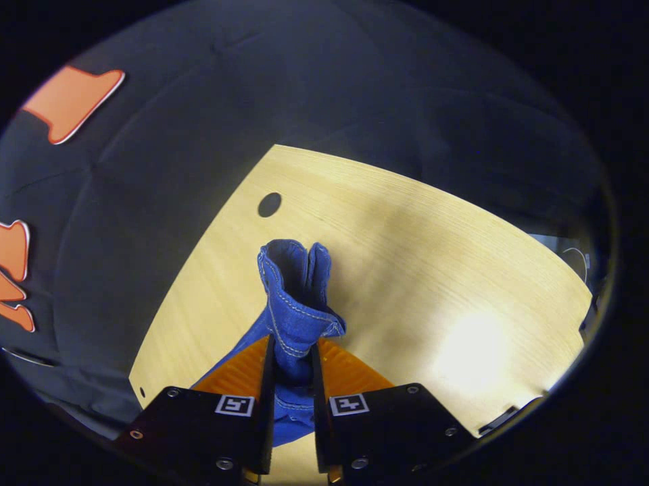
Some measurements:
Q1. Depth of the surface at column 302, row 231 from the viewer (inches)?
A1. 12.1 inches

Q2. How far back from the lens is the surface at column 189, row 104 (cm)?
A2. 24.5 centimetres

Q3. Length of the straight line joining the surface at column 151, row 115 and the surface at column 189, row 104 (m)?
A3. 0.073 metres

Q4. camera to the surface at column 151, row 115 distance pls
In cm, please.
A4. 20.2 centimetres

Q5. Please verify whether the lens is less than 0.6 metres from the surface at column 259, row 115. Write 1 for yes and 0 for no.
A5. 1

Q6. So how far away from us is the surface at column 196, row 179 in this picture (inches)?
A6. 14.0 inches

